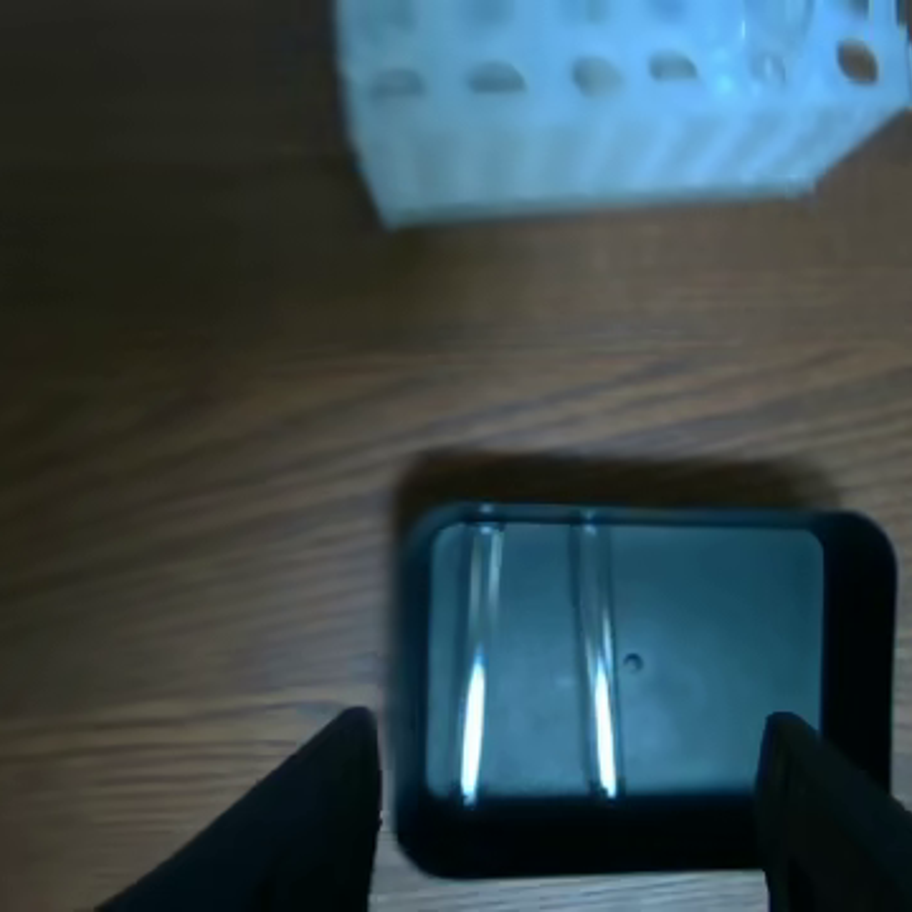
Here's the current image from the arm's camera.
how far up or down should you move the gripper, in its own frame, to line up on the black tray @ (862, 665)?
14.1 cm down.
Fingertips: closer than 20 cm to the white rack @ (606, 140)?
Nope.
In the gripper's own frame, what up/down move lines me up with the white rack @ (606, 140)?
4.5 cm up.
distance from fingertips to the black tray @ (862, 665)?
25.6 cm.
